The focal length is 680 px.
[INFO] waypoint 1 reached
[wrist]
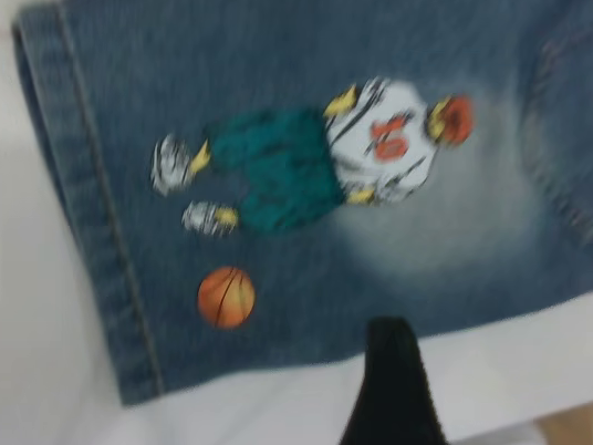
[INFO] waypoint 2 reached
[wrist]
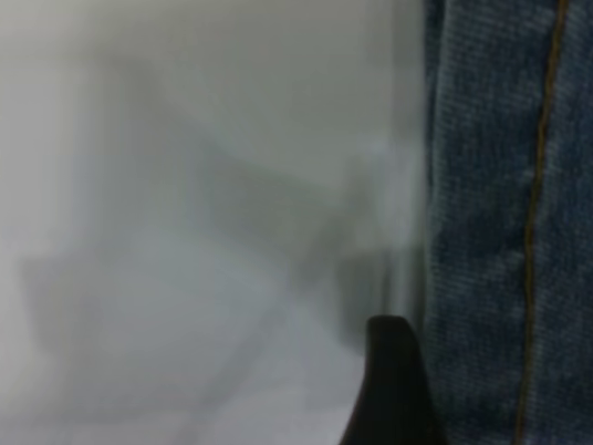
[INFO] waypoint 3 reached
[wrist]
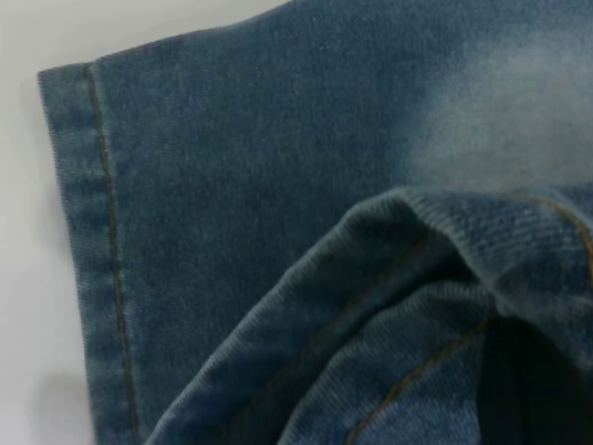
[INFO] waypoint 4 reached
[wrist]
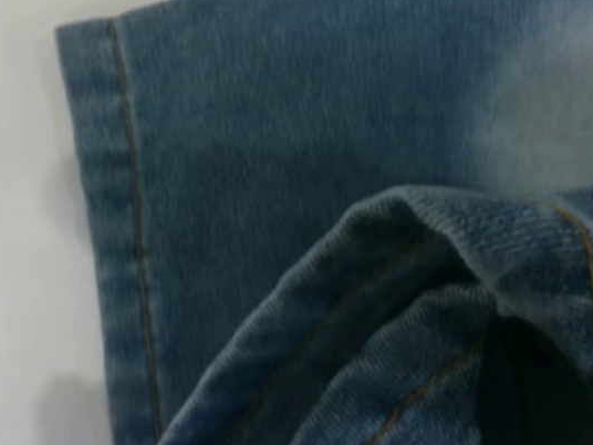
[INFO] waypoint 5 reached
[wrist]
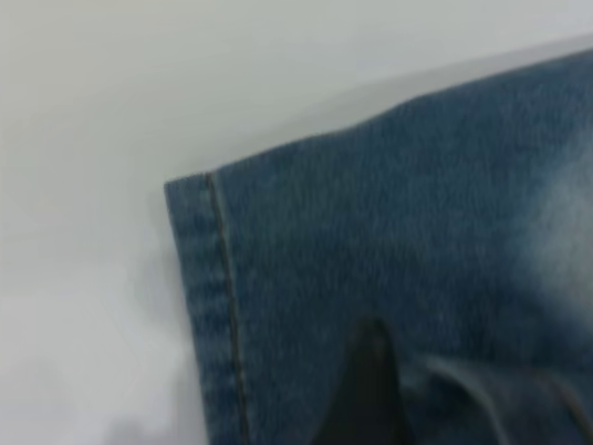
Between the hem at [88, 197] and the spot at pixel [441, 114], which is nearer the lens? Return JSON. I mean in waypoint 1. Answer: {"value": "hem at [88, 197]"}
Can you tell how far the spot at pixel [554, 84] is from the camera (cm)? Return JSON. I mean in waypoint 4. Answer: {"value_cm": 20.8}
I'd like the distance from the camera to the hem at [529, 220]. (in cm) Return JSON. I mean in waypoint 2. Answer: {"value_cm": 12.1}
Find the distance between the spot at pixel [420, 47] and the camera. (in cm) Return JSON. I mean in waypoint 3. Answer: {"value_cm": 22.9}
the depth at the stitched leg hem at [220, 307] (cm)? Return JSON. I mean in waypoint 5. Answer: {"value_cm": 23.0}
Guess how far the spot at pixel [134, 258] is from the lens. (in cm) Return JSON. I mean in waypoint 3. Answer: {"value_cm": 22.1}
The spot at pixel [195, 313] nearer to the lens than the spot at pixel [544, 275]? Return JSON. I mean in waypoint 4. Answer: {"value": false}
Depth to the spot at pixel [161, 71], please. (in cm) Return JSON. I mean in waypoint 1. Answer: {"value_cm": 30.3}
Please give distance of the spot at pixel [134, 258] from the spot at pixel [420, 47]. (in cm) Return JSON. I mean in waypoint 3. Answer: {"value_cm": 11.9}
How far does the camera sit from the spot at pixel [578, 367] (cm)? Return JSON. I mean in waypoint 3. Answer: {"value_cm": 10.7}
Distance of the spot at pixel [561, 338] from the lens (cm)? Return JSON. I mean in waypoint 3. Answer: {"value_cm": 11.5}
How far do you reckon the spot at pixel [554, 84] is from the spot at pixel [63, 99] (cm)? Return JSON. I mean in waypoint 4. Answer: {"value_cm": 14.7}
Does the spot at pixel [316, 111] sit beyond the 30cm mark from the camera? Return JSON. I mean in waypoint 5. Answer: {"value": false}
